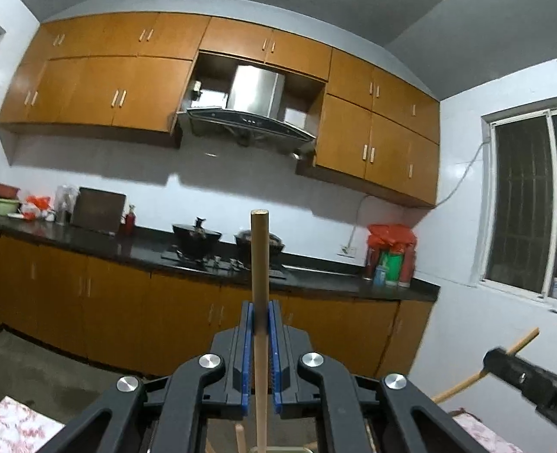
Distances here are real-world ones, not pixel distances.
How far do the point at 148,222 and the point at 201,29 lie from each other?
4.698ft

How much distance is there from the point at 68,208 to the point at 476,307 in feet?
9.519

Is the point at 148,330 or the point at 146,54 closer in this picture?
the point at 148,330

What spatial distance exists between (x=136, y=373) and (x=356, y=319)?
4.541 ft

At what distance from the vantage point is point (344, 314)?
151.1 centimetres

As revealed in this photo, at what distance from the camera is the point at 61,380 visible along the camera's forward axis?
2.983 feet

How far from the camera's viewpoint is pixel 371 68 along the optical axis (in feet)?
5.678

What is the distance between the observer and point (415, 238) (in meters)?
2.056

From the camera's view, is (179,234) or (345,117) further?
(345,117)

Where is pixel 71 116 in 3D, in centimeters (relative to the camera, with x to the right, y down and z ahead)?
(-132.3, -75.0, 123.9)

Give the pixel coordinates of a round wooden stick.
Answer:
(260, 254)

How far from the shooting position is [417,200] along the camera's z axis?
190.8 cm

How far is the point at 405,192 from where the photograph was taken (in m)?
1.825

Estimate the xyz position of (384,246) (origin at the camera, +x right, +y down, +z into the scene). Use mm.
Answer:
(836, 148, 1990)

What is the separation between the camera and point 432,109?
6.212 feet

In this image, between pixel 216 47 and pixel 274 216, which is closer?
pixel 216 47

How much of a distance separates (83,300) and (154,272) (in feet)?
1.558

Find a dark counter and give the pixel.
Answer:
(132, 245)

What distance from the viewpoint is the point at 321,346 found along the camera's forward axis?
4.877 feet
